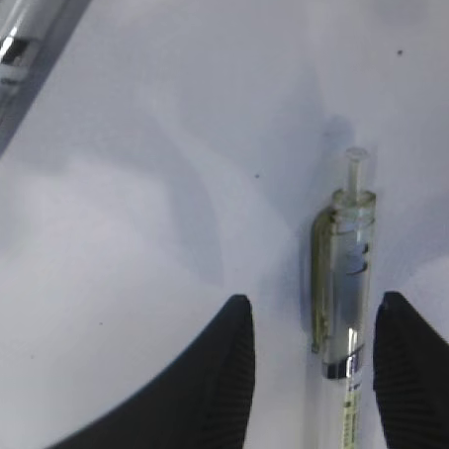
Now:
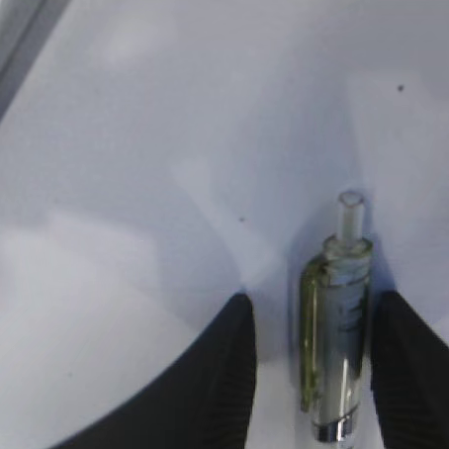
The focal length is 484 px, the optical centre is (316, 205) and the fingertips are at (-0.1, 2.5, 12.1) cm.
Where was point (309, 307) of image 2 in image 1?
[319, 254]
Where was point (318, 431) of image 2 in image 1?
[328, 369]
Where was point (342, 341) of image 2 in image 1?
[349, 284]
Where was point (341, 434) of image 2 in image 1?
[349, 371]
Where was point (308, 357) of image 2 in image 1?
[318, 303]
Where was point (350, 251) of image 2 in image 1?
[356, 201]
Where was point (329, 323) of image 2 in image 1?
[338, 268]
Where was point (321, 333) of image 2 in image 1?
[330, 278]
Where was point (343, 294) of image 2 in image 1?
[350, 240]
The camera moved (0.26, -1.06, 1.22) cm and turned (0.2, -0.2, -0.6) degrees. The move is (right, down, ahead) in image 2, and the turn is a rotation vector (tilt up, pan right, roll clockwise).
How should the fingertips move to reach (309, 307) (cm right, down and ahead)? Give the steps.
In image 1: (319, 254)
Lens distortion: small
With the camera's turn undone = (319, 254) rotated by (-0.2, 0.2, 0.6) degrees = (320, 256)
Shift in y = 256 - 307 = -51 px
Pixels from centre = 256 - 205 = 51 px
Depth = (focal length * move down - pixels from centre * move ahead) / shift = (484 * (-1.06) - 51 * 1.22) / (-51) = (-513.04 - 62.22) / (-51) = -575.26 / (-51) = 11.3 cm
Right of the camera = (x - centre x) * depth / focal length = (309 - 316) * 11.3 / 484 = -0.2 cm
Down from the camera = (y - centre y) * depth / focal length = (307 - 205) * 11.3 / 484 = 2.4 cm
Offset = (right, down, depth) - fingertips = (-0.2, 2.4, 11.3) - (-0.1, 2.5, 12.1) = (-0.1, -0.1, -0.8) cm
Between the fingers? yes
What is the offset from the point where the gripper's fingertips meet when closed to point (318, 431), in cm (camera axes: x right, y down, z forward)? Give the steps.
In image 1: (328, 369)
Lens distortion: small
With the camera's turn undone = (328, 369) rotated by (-0.2, 0.2, 0.6) degrees = (328, 371)
Shift in y = 371 - 431 = -60 px
Pixels from centre = 371 - 205 = 166 px
Depth = (focal length * move down - pixels from centre * move ahead) / shift = (484 * (-1.06) - 166 * 1.22) / (-60) = (-513.04 - 202.52) / (-60) = -715.56 / (-60) = 11.9 cm
Right of the camera = (x - centre x) * depth / focal length = (318 - 316) * 11.9 / 484 = 0.0 cm
Down from the camera = (y - centre y) * depth / focal length = (431 - 205) * 11.9 / 484 = 5.6 cm
Offset = (right, down, depth) - fingertips = (0.0, 5.6, 11.9) - (-0.1, 2.5, 12.1) = (0.1, 3.1, -0.2) cm
Between the fingers? no
